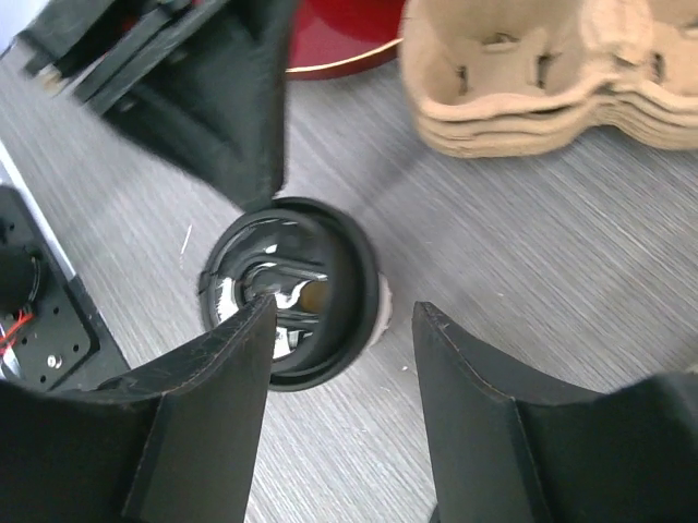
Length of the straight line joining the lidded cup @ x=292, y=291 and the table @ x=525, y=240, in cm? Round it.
~17cm
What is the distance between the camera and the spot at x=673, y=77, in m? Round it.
~0.24m
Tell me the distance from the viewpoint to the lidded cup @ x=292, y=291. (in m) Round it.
~0.18m
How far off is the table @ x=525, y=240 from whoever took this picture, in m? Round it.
~0.28m
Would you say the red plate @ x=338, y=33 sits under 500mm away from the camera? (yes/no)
yes
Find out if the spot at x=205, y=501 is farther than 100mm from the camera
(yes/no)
no
